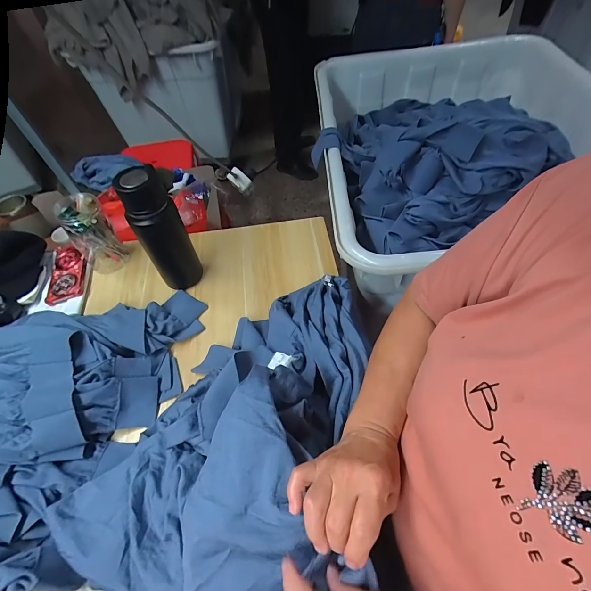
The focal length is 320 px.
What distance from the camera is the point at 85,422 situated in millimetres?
471

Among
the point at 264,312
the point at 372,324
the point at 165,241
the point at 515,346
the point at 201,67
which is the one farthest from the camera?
the point at 201,67

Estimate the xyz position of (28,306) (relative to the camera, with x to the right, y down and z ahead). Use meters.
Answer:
(-0.541, 0.022, 0.651)

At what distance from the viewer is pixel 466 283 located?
0.952 feet

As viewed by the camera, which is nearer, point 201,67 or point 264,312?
point 264,312

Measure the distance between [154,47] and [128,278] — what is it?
3.980ft

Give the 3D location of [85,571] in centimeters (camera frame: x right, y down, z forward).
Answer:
(-24.7, 32.5, 37.8)

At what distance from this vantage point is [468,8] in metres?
1.760

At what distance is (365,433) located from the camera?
1.061 ft

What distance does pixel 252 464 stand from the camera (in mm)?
334

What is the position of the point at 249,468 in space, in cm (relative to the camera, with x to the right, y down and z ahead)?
(-4.8, 17.9, 33.2)

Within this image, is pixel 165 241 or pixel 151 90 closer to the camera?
pixel 165 241

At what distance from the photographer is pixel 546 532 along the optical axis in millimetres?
184

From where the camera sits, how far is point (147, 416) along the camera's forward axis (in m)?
0.519

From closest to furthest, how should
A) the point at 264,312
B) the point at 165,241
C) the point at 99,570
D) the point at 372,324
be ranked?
1. the point at 99,570
2. the point at 165,241
3. the point at 264,312
4. the point at 372,324

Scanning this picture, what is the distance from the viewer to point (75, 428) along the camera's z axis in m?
0.466

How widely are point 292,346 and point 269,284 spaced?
0.667 ft

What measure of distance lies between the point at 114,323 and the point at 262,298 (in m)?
0.269

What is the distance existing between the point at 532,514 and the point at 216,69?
5.947 feet

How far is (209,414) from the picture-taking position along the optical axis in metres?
0.412

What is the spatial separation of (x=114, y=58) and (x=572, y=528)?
1855 mm

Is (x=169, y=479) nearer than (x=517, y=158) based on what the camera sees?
Yes

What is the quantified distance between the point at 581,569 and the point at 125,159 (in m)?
1.230
